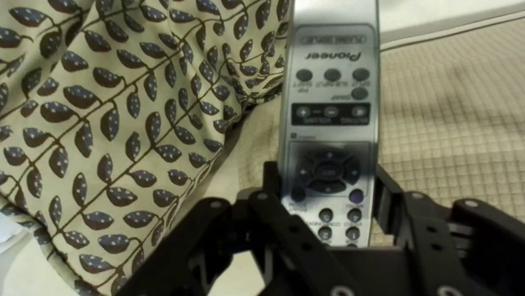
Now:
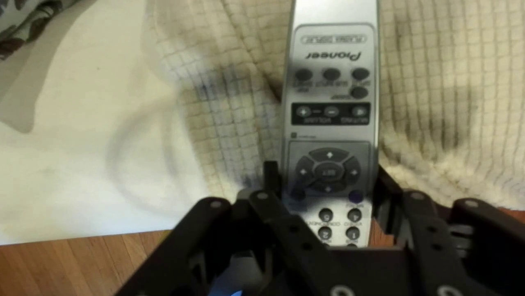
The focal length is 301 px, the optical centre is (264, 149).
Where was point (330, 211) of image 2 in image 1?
moved
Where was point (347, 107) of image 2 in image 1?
moved
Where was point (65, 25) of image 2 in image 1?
hidden
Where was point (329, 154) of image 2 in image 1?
moved
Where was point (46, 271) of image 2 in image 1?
hidden
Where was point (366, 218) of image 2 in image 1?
moved
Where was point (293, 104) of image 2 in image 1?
moved
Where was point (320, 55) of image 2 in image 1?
moved
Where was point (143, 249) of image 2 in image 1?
hidden
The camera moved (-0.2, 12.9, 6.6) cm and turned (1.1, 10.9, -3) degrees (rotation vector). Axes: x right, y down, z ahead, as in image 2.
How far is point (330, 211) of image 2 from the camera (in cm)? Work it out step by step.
Match in image 1: it moved, so can't triangulate
Depth by eye ≈ 15.0 cm
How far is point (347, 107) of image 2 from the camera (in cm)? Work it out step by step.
Match in image 1: it moved, so can't triangulate
Depth by eye ≈ 14.2 cm
